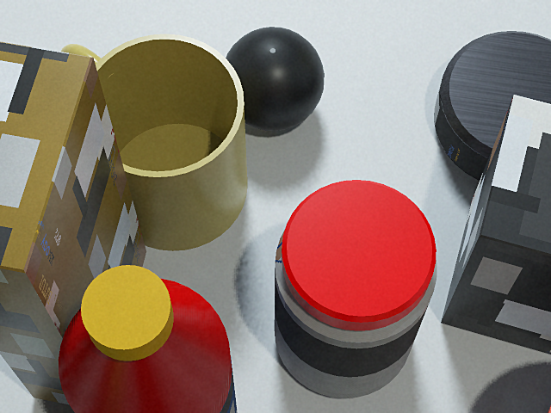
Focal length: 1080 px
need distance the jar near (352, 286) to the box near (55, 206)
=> 12.9 cm
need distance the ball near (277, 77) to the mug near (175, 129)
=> 7.5 cm
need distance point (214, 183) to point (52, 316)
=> 13.6 cm
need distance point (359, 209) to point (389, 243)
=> 2.0 cm
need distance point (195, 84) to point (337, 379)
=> 17.1 cm
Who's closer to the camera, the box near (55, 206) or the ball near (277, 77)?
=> the box
